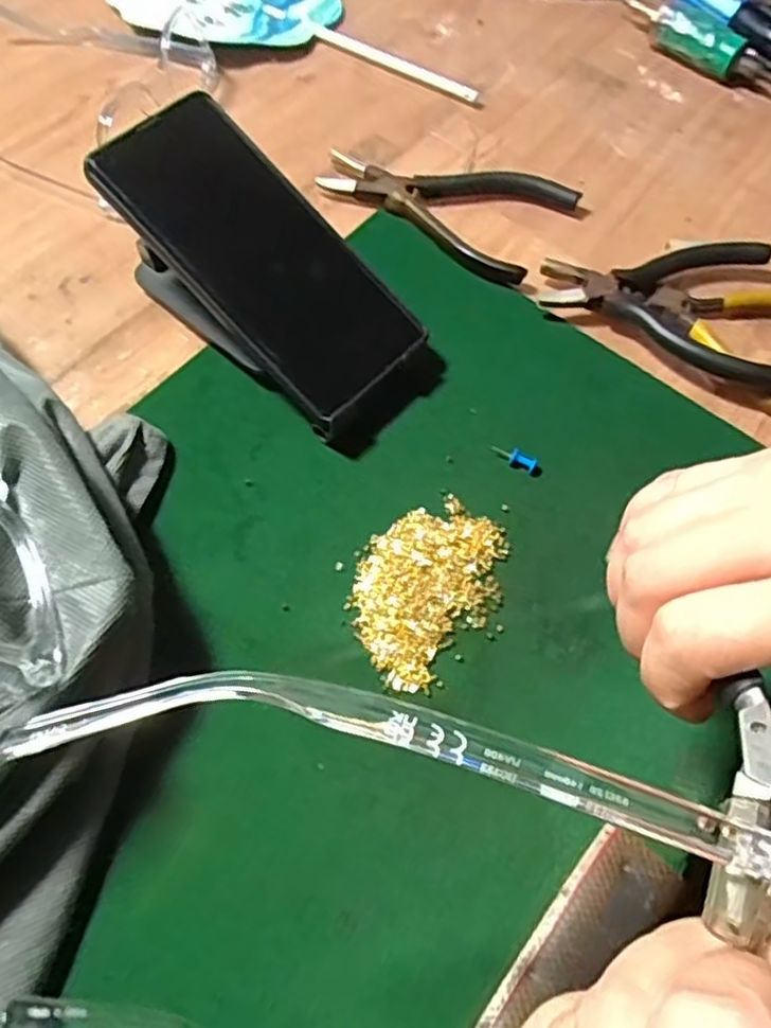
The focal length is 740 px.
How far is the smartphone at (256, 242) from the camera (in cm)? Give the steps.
Opposite edges: (130, 127), (373, 390)
Real span across the line of sight ≈ 17.0 cm
Span in pixels = √((373 - 130)² + (390 - 127)²) = 358 px
Depth = focal length × real span / span in pixels = 740 × 17.0 / 358 = 35.1 cm
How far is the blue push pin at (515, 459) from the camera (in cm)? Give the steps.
Opposite edges: (491, 446), (539, 471)
Real span across the line of sight ≈ 2.6 cm
Span in pixels = √((539 - 491)² + (471 - 446)²) = 54 px
Depth = focal length × real span / span in pixels = 740 × 2.6 / 54 = 35.6 cm
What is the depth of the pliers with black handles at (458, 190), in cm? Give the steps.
Opposite edges: (317, 186), (526, 271)
Real span across the line of sight ≈ 13.1 cm
Span in pixels = √((526 - 317)² + (271 - 186)²) = 226 px
Depth = focal length × real span / span in pixels = 740 × 13.1 / 226 = 42.9 cm
